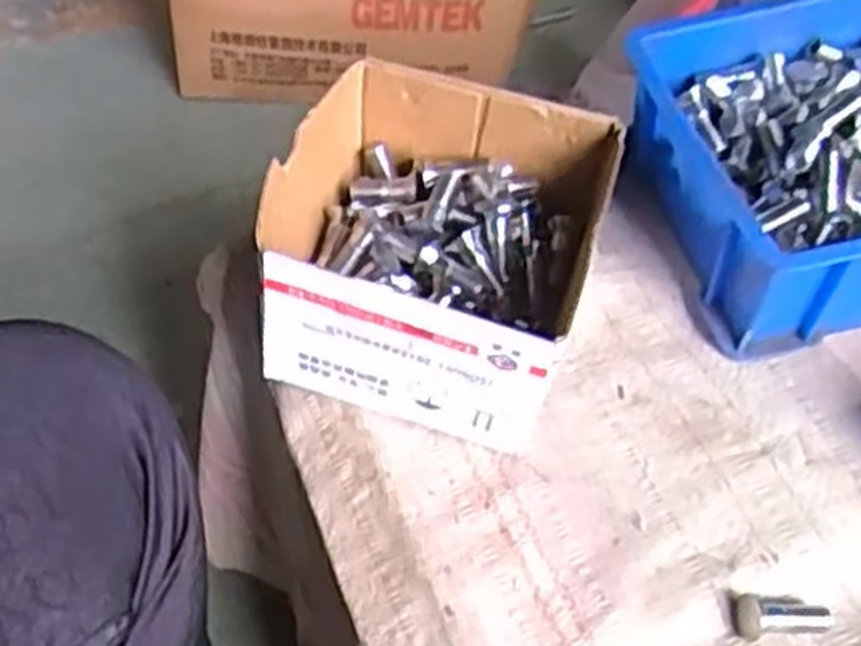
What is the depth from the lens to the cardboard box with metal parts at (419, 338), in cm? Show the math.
Edges: (470, 82), (370, 411)
Real span across the line of sight ≈ 16.3 cm
Apparent span = √((470 − 370)² + (411 − 82)²) = 344 px
Focal length ≈ 1000 px
Depth = focal length × real span / apparent span = 1000 × 16.3 / 344 = 47.4 cm
